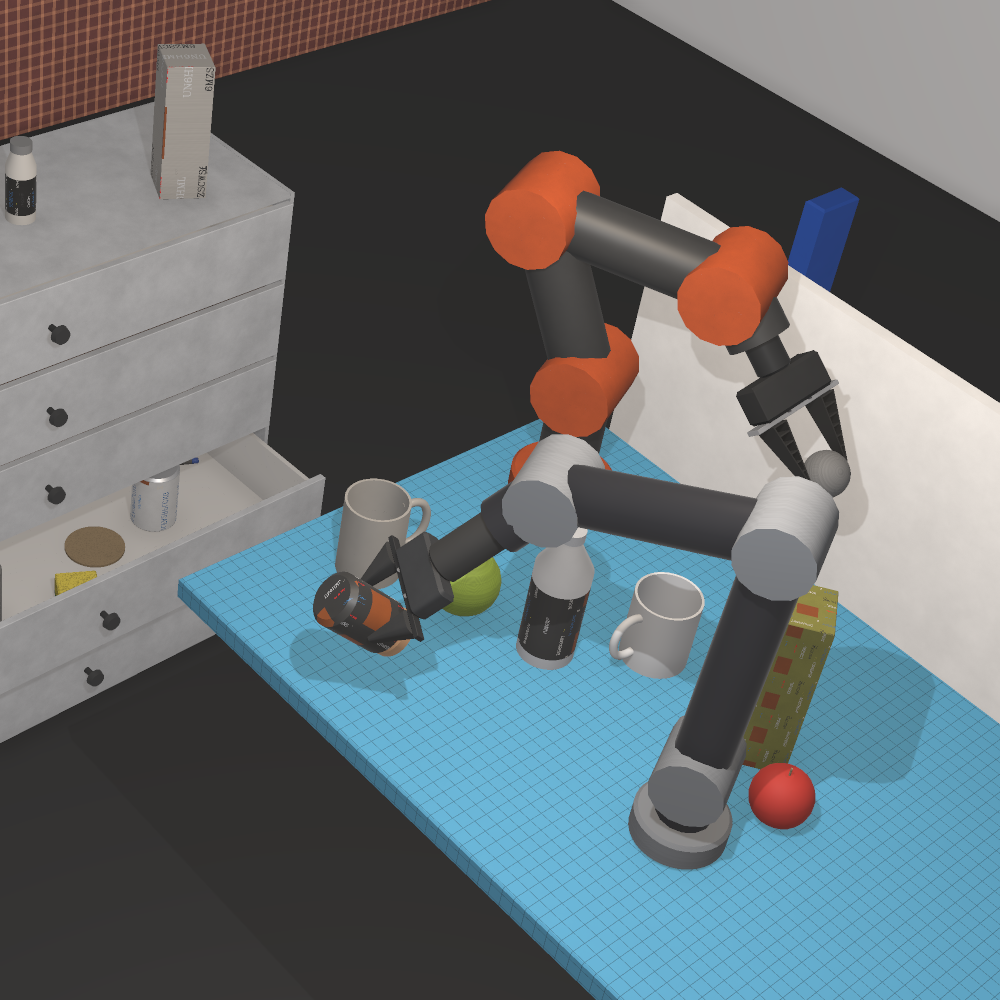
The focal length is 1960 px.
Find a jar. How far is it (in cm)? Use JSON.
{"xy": [356, 611], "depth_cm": 199.8}
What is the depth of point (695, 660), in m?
2.269
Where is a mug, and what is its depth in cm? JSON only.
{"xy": [659, 625], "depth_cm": 218.6}
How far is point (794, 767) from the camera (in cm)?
207.3
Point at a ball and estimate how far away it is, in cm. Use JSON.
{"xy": [829, 471], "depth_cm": 226.6}
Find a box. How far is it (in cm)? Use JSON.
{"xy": [792, 679], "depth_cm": 206.2}
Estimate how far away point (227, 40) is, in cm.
461.9
